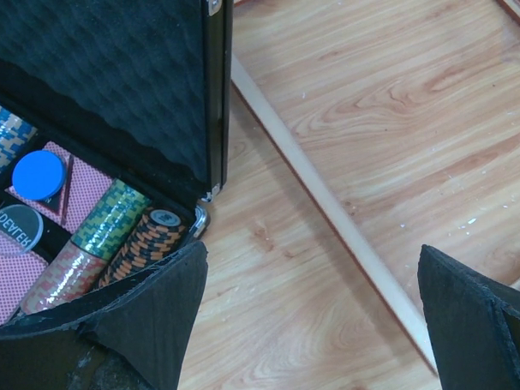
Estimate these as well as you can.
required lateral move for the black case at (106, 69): left
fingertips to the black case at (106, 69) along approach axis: 190 mm
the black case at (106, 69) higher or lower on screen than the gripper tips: higher
